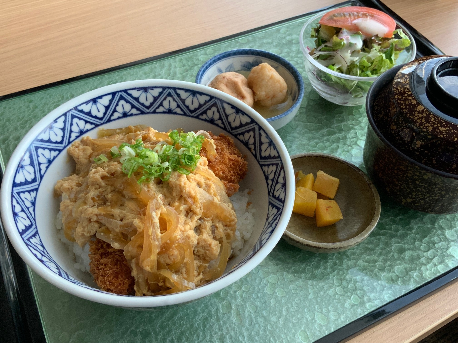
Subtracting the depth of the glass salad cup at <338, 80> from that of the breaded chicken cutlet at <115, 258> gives -11.8 centimetres.
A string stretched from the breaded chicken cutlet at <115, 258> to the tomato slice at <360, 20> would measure 31.3 centimetres.
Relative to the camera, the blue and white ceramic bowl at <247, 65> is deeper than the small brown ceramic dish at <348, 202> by 8.1 centimetres.
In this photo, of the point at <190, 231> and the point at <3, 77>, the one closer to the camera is the point at <190, 231>.
